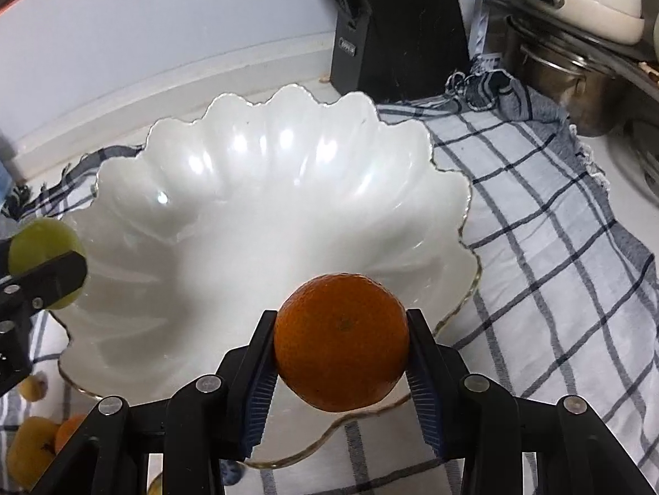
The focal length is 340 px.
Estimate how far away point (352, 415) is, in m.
0.130
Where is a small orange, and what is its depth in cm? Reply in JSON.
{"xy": [340, 331], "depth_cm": 9.1}
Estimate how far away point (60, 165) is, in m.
0.364
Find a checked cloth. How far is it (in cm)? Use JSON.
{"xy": [569, 308], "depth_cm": 21.1}
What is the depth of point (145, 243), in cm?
24.9
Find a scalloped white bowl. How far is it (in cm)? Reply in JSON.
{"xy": [239, 203], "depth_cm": 28.5}
